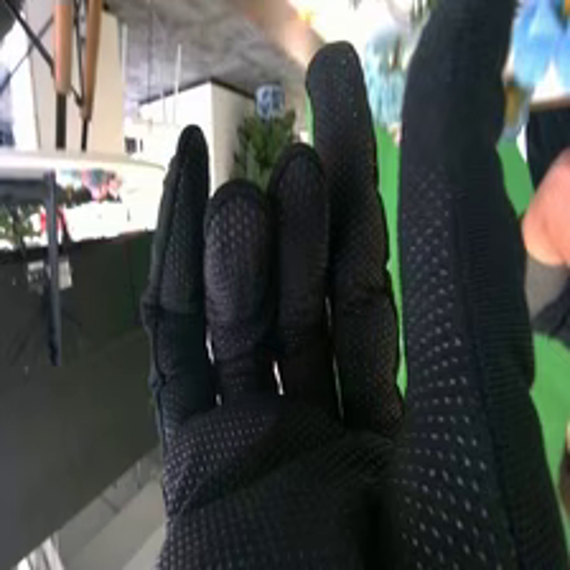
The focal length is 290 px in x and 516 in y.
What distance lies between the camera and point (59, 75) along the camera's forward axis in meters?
0.618

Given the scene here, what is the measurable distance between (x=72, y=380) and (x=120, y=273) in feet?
0.580

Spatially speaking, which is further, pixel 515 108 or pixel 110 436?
pixel 110 436

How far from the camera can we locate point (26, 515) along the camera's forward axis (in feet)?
1.914

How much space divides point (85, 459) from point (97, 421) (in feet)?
0.169

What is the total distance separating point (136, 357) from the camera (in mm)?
761

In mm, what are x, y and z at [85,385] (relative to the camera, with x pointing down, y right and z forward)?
(134, -470, 662)

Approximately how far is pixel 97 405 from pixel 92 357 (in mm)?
67

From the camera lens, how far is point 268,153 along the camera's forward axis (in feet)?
11.775

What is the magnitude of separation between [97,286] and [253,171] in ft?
9.501

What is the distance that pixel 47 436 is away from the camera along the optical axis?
60.7cm

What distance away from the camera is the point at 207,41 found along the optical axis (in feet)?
8.246

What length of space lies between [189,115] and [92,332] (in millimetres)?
3166

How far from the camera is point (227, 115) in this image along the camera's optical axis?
3.585m

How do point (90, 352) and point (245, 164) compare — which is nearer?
point (90, 352)

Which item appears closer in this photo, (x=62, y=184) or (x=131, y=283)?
(x=62, y=184)

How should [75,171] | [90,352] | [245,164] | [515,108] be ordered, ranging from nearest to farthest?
[515,108]
[75,171]
[90,352]
[245,164]

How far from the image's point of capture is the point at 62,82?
24.34 inches

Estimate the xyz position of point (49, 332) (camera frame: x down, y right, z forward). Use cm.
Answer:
(5.9, -50.8, 60.8)

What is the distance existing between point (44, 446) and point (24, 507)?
6.9cm

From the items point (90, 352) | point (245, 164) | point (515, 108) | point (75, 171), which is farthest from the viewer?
point (245, 164)

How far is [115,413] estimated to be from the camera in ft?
2.344

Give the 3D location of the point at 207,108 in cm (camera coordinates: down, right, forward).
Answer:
(-117.3, -95.8, 341.7)
